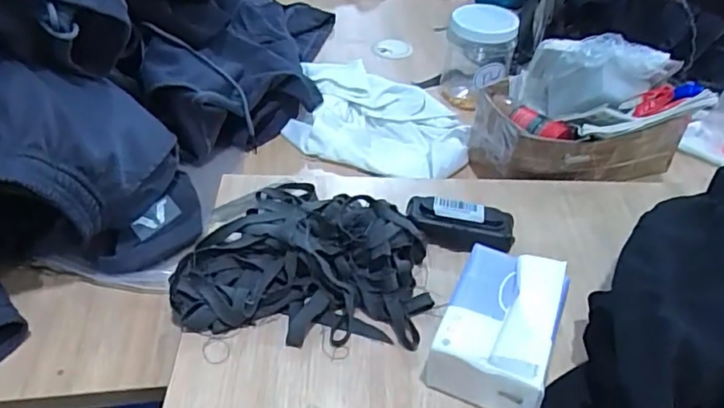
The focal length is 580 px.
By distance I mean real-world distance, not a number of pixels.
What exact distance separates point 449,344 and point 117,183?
13.19 inches

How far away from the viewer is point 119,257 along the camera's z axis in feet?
1.921

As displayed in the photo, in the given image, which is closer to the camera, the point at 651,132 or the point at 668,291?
the point at 668,291

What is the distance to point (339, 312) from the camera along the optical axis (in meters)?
0.510

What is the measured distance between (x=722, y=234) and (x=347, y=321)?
1.039 ft

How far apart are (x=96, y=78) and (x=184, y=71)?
10.9 centimetres

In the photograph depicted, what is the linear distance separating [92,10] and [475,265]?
0.403 m

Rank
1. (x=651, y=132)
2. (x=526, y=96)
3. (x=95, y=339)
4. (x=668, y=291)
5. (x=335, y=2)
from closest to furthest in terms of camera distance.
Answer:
(x=668, y=291), (x=95, y=339), (x=651, y=132), (x=526, y=96), (x=335, y=2)

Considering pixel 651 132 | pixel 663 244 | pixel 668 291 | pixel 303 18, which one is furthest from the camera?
pixel 303 18

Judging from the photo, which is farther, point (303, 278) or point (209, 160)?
point (209, 160)

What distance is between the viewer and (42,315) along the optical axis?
21.37 inches

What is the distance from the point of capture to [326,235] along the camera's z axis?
0.525 m

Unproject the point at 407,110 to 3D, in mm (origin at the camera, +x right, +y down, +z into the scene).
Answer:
(61, -127, 784)

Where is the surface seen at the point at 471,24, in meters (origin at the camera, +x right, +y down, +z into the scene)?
(0.150, -0.246, 0.794)

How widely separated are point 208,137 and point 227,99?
5.3 centimetres

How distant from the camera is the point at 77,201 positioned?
1.668 feet

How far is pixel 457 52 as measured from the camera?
2.761ft

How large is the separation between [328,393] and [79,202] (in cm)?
27.3

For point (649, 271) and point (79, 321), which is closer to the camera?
point (649, 271)

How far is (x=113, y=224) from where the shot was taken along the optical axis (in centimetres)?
56.2

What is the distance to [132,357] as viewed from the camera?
1.703 ft

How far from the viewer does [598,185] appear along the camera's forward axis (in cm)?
65.2

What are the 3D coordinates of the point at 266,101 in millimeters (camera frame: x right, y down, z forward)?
(-124, -133, 751)
